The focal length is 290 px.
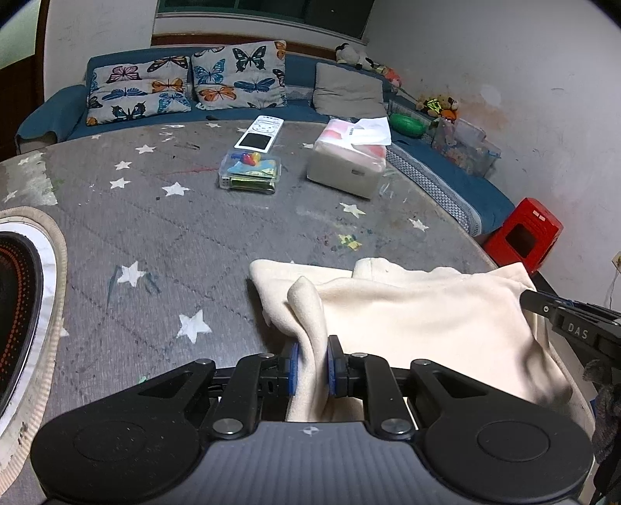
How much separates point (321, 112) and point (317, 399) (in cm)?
198.0

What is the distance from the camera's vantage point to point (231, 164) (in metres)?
0.291

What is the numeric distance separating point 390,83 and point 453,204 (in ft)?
4.905

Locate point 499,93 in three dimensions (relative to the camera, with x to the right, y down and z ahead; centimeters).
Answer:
(129.8, -124.8, 138.5)

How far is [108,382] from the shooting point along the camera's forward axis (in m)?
0.131

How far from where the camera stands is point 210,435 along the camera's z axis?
0.056 m

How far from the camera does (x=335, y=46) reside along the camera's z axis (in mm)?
2095

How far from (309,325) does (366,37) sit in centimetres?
330.8

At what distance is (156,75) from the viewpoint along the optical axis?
1.178 m

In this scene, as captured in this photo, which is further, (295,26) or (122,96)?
(295,26)

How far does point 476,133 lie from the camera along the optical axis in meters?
1.479

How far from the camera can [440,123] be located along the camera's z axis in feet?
5.392

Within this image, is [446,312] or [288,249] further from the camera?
[288,249]

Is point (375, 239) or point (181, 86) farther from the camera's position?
point (181, 86)

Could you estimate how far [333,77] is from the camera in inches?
68.09

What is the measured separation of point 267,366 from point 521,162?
2.072 meters

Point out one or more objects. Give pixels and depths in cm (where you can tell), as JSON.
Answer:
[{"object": "white remote", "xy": [260, 134], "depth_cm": 38.3}, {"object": "grey star-patterned table", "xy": [155, 232], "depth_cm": 22.2}, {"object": "tissue box", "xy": [349, 159], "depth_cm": 31.0}, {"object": "induction cooker", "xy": [19, 303]}, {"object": "cream fleece garment", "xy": [408, 315], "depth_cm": 20.8}]

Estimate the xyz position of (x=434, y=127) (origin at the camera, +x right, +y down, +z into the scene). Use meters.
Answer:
(0.868, -1.035, 1.724)
